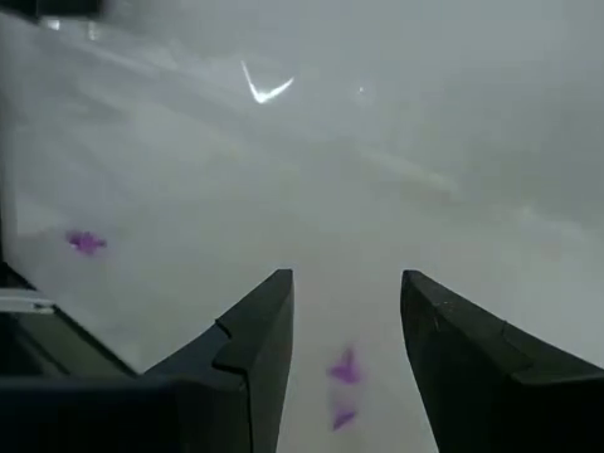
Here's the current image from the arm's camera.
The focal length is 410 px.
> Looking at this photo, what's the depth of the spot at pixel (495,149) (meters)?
0.194 meters.
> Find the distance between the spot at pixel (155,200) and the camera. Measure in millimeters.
344 millimeters.
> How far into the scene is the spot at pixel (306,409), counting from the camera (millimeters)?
302 millimeters.
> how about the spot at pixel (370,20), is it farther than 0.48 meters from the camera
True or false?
False.
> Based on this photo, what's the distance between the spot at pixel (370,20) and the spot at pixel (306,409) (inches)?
10.3 inches.
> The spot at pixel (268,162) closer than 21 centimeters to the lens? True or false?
False.
